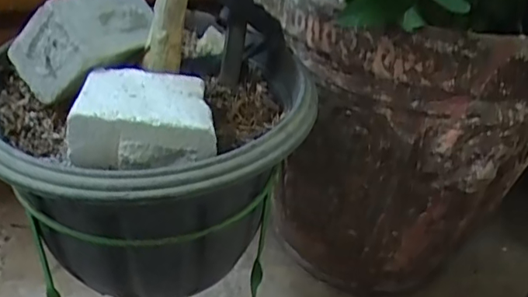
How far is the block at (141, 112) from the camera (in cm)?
53.9
